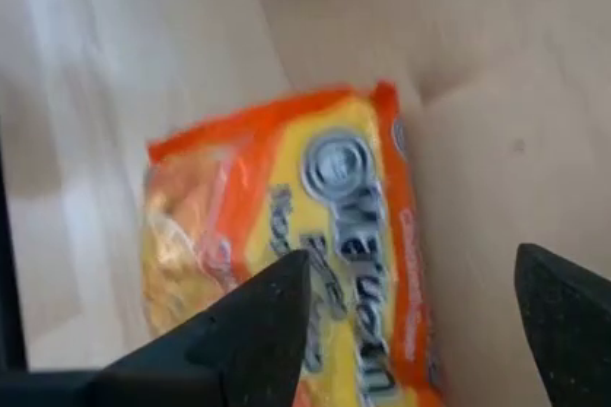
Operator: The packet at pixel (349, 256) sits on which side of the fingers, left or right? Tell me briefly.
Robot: Confirmed: left.
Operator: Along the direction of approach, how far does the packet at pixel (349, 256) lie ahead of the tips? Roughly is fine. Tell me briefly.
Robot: Looks like 3 centimeters.
